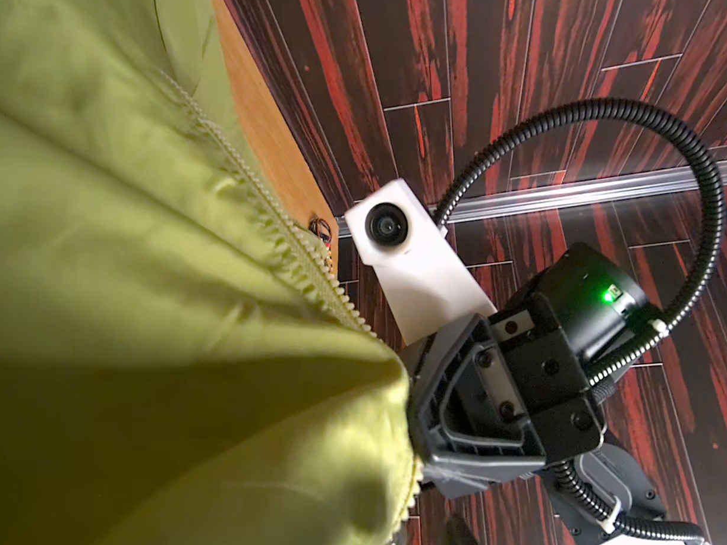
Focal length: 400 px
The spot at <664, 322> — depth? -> Roughly 22.2cm from the viewpoint.
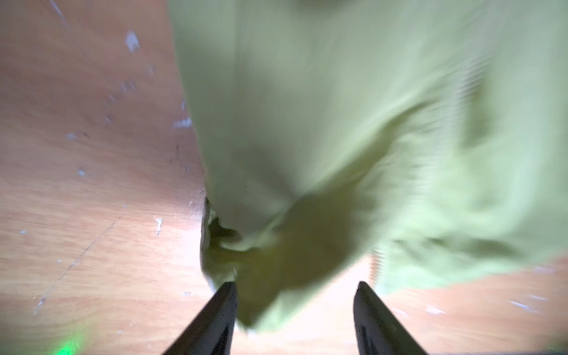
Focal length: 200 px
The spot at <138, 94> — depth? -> Roughly 11.8cm from the viewpoint.
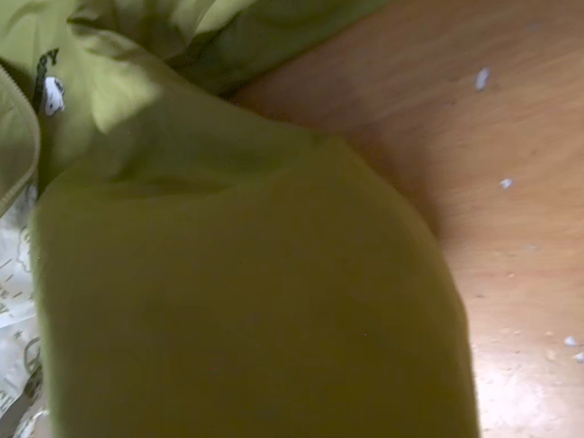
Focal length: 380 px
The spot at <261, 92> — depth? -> Roughly 23.1cm from the viewpoint.
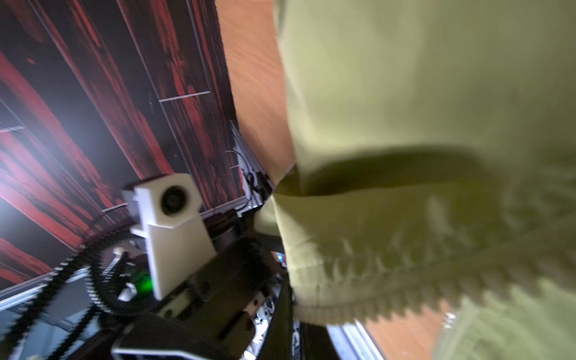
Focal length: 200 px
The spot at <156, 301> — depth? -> Roughly 14.6cm from the viewpoint.
